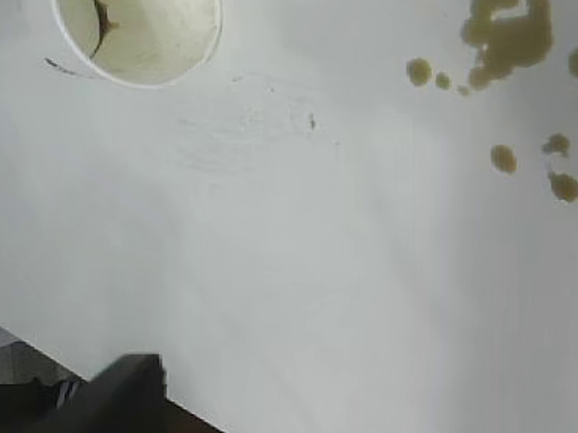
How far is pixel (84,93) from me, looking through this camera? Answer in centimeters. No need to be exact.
50
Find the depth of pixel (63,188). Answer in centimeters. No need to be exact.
54
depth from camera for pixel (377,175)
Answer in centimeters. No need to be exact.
36
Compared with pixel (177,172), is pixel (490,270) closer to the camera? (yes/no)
yes
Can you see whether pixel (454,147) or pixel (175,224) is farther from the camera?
pixel (175,224)
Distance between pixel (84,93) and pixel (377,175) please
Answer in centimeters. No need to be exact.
22
